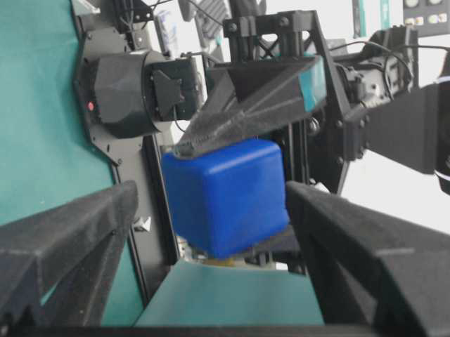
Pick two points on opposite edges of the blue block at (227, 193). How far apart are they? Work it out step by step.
True size ~ 4.1 cm
Endpoints: (220, 150), (237, 252)
Apparent size = sqrt((237 - 220)**2 + (252 - 150)**2) = 103 px
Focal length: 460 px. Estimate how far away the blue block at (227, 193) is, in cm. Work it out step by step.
Depth = focal length * true size / apparent size = 460 * 4.1 / 103 = 18.3 cm
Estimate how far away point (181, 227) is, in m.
0.192
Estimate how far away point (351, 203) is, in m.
0.122
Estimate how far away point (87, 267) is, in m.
0.127
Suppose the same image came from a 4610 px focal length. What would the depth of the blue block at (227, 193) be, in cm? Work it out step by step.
Depth = focal length * true size / apparent size = 4610 * 4.1 / 103 = 183.5 cm
